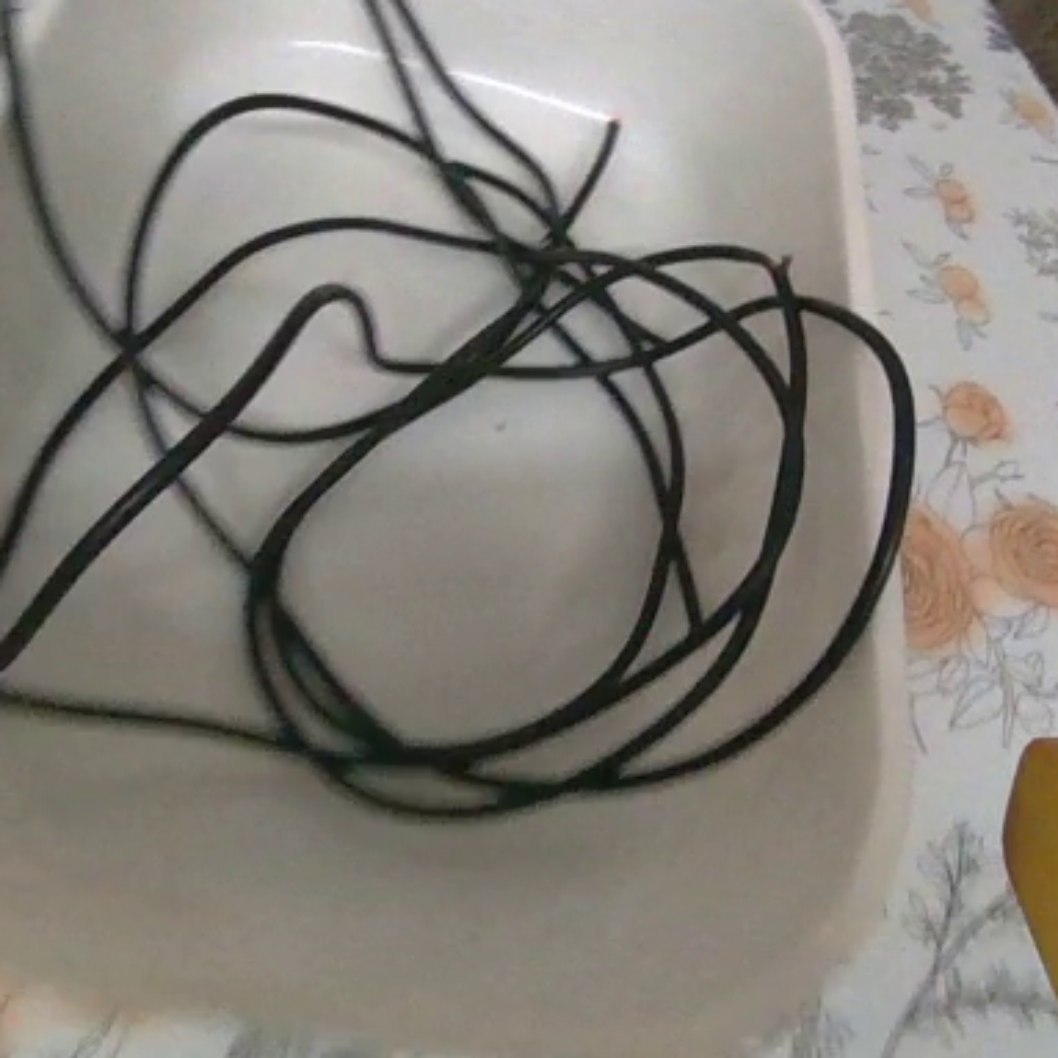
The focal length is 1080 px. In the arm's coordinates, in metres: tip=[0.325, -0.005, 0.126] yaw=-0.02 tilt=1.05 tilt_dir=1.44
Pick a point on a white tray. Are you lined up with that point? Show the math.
White tray: at (401, 948)
Spot straight below the gripper: (352, 963)
Offset right in the image ≈ 0.008 m
Offset up in the image ≈ 0.002 m
Image right, in the arm's axes = (cos(yaw), sin(yaw)) = (cos(-0.02), sin(-0.02)) = (1.000, -0.020)
Image up, in the arm's axes = (-sin(yaw), cos(yaw)) = (0.020, 1.000)
Move = offset right × image right + offset up × image up = 0.008 × (1.000, -0.020) + 0.002 × (0.020, 1.000) = (0.008, 0.002) m
Target = tip + move = (0.325, -0.005) + (0.008, 0.002) = (0.333, -0.003) m
Length of the move = √(0.008² + 0.002²) = 0.008 m
Lined up (within 0.02 m)? 0.008 < 0.02, so yes
